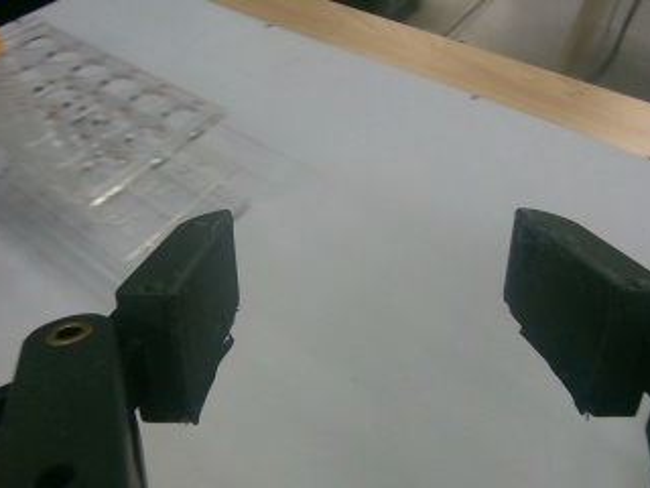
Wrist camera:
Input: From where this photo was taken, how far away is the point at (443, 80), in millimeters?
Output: 383 millimeters
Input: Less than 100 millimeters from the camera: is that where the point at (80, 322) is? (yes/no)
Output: Yes
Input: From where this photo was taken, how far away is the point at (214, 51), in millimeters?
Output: 378 millimeters
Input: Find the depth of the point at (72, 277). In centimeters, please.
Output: 24.7 centimeters
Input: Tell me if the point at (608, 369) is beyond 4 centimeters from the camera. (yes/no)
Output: Yes
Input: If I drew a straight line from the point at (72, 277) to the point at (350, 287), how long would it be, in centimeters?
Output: 15.3 centimeters
